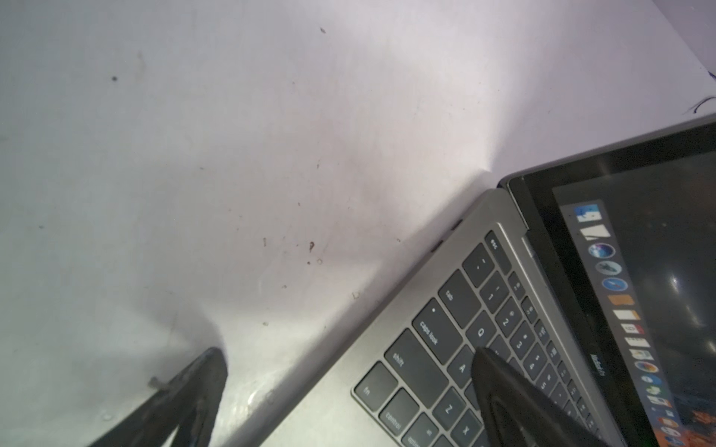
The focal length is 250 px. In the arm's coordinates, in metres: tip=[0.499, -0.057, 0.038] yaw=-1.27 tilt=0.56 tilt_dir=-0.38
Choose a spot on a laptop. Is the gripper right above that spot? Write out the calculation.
Laptop: at (568, 276)
Spot straight below the gripper: (341, 344)
Error right in the image ≈ 0.131 m
Error up in the image ≈ 0.018 m
Image right, in the arm's axes = (cos(yaw), sin(yaw)) = (cos(-1.27), sin(-1.27)) = (0.296, -0.955)
Image up, in the arm's axes = (-sin(yaw), cos(yaw)) = (0.955, 0.296)
Move = error right × image right + error up × image up = 0.131 × (0.296, -0.955) + 0.018 × (0.955, 0.296) = (0.056, -0.120) m
Target = tip + move = (0.499, -0.057) + (0.056, -0.120) = (0.555, -0.177) m
Distance to move = √(0.056² + (-0.120)²) = 0.132 m
Lined up (within 0.02 m)? 0.132 ≥ 0.02, so no
